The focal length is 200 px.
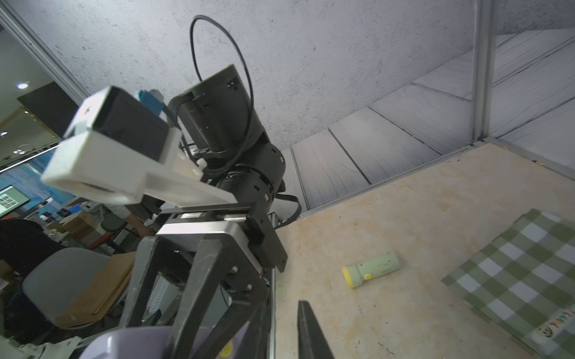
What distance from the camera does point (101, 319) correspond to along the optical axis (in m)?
0.924

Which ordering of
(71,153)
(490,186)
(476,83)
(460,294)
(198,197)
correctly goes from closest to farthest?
(71,153), (198,197), (460,294), (490,186), (476,83)

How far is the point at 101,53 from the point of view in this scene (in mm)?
506

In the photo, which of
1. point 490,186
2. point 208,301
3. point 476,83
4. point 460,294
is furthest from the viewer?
point 476,83

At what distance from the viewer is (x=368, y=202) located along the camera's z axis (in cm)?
60.7

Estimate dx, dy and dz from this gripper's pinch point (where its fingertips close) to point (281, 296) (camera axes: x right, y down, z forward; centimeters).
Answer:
(-0.8, 20.1, 42.1)

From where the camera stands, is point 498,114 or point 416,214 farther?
point 498,114

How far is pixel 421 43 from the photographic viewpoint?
50.9 cm

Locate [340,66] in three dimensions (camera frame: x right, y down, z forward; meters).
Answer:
(0.149, -0.309, 0.533)

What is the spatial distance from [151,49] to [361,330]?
0.766 m

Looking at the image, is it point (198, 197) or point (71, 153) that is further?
point (198, 197)

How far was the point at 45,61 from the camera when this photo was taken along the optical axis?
48.8 centimetres

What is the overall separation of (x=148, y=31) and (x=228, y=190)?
22.01 inches

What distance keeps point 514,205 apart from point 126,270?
150.7 cm

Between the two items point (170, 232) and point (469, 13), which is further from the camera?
point (469, 13)

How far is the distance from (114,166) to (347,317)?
461 mm

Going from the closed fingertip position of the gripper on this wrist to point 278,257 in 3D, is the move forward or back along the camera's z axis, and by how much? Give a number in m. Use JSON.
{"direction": "forward", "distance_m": 0.058}

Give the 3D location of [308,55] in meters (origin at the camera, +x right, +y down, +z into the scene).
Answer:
(0.064, -0.327, 0.519)

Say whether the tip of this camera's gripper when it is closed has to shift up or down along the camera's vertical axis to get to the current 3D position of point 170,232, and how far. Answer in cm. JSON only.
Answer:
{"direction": "up", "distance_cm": 2.4}

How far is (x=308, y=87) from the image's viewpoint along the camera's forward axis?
55.9cm

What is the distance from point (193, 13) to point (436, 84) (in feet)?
2.125

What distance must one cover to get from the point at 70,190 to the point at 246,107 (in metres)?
0.126

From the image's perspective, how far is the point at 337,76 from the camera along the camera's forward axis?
21.52 inches

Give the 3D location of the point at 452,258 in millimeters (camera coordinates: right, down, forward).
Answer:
(341, 125, 405)

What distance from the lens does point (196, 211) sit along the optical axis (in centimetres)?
15.2

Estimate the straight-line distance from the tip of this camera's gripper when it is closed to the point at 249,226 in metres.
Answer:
0.053

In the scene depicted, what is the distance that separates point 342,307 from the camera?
0.432 meters
